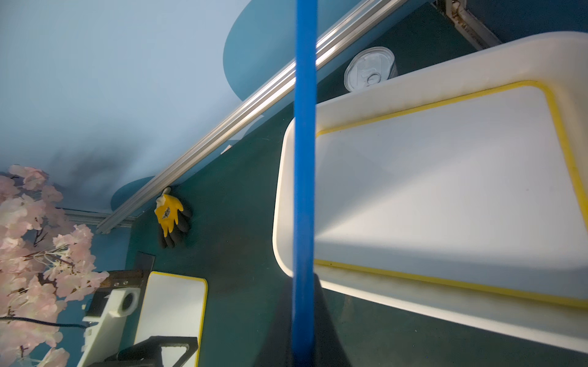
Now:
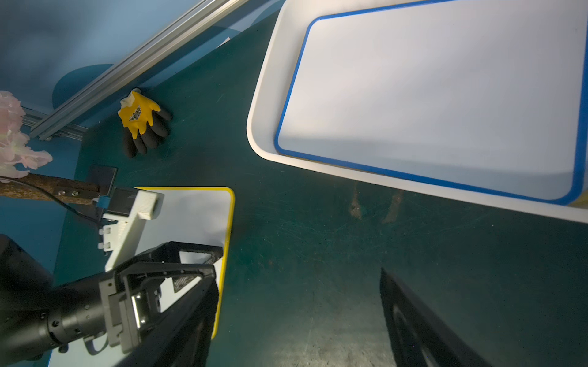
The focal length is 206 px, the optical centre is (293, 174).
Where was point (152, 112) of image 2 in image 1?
[178, 211]
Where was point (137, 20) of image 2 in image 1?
[163, 152]
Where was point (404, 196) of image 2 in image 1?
[352, 298]
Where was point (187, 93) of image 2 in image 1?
[202, 193]
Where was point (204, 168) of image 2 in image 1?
[214, 261]
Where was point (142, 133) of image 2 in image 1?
[171, 231]
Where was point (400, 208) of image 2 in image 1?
[350, 309]
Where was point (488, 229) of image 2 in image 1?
[413, 333]
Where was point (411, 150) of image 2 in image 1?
[351, 261]
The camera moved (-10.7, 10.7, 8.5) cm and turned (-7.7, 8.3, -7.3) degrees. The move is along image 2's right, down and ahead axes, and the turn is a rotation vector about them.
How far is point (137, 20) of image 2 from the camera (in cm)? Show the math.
Same point in image 1: (163, 152)
Lens distortion: small, but non-square pixels can throw off triangulation
Estimated depth ≈ 40.6 cm
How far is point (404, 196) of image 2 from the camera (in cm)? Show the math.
Same point in image 1: (352, 298)
Lens distortion: small, but non-square pixels can throw off triangulation
Estimated depth ≈ 23.9 cm
